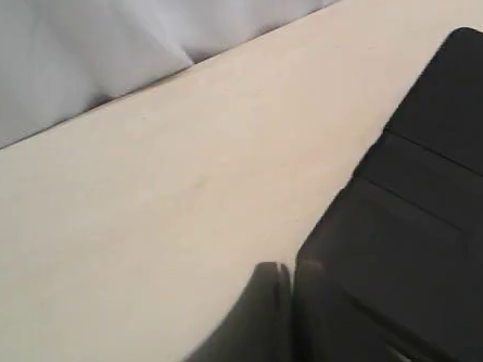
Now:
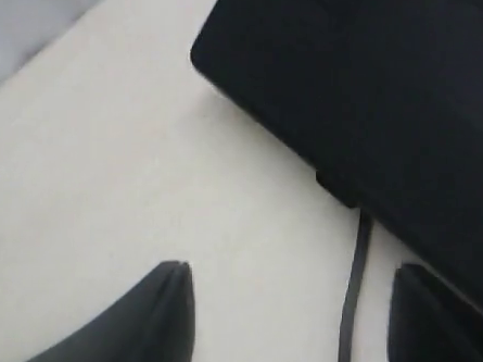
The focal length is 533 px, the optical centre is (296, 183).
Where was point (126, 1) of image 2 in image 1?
[359, 8]
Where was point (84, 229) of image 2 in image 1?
[278, 195]
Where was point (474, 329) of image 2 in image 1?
on the gripper
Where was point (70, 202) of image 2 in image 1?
[271, 169]
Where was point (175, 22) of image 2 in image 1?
[398, 40]
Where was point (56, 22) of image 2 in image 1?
[294, 8]
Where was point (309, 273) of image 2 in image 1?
hidden
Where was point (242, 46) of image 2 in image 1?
[477, 96]
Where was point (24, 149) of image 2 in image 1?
[242, 111]
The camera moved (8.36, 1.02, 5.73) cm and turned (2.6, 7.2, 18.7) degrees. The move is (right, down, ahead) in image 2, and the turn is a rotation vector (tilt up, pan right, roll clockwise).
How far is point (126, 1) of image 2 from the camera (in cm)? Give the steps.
Same point in image 1: (359, 8)
Lens distortion: small
With the camera's turn undone = (359, 8) rotated by (-2.6, -7.2, -18.7) degrees = (238, 34)
Parallax in x = 238 - 126 = 112 px
Pixels from centre = 238 - 296 = -58 px
Depth = (focal length · move right - pixels from centre · move ahead) / parallax = (533 · 8.36 - (-58) · 5.73) / 112 = (4455.88 - (-332.34)) / 112 = 4788.22 / 112 = 42.8 cm
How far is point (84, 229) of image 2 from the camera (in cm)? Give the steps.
Same point in image 1: (278, 195)
Lens distortion: small
With the camera's turn undone = (278, 195) rotated by (-2.6, -7.2, -18.7) degrees = (220, 235)
Parallax in x = 220 - 84 = 136 px
Pixels from centre = 220 - 296 = -76 px
Depth = (focal length · move right - pixels from centre · move ahead) / parallax = (533 · 8.36 - (-76) · 5.73) / 136 = (4455.88 - (-435.48)) / 136 = 4891.36 / 136 = 36.0 cm
